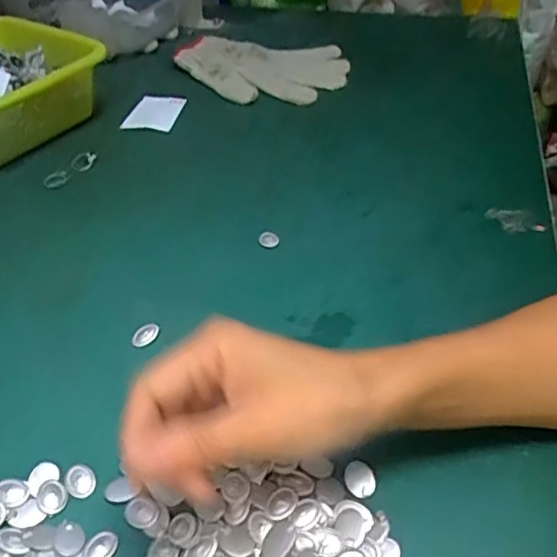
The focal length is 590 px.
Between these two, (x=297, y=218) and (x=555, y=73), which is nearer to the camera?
(x=297, y=218)

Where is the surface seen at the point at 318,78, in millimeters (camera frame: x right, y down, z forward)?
(48, -240, 704)

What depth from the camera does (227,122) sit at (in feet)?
2.088

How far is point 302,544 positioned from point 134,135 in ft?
1.534

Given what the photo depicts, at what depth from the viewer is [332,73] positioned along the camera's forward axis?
0.713 meters

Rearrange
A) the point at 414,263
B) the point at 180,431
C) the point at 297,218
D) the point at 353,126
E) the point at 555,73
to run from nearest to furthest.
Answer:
the point at 180,431, the point at 414,263, the point at 297,218, the point at 353,126, the point at 555,73

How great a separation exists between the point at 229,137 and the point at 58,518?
421 mm

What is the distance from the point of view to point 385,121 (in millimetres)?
715

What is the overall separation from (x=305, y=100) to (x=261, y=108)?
5.2 cm

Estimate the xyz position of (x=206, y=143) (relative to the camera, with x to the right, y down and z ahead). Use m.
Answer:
(-0.075, -0.140, 0.609)

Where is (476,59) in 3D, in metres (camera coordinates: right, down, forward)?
(0.235, -0.260, 0.697)

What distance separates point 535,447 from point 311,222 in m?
0.250

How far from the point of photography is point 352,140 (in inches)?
25.47

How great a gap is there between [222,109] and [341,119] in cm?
13.6

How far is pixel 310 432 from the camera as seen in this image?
0.770 ft

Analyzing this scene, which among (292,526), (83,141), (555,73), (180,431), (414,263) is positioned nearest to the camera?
(180,431)

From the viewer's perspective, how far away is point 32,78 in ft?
1.889

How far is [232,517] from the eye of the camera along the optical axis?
0.292 metres

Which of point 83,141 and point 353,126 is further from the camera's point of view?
point 353,126

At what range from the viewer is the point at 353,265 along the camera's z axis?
45.1cm

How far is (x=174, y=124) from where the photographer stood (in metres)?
0.625

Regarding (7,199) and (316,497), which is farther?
(7,199)

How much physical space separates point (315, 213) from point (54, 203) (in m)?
0.231
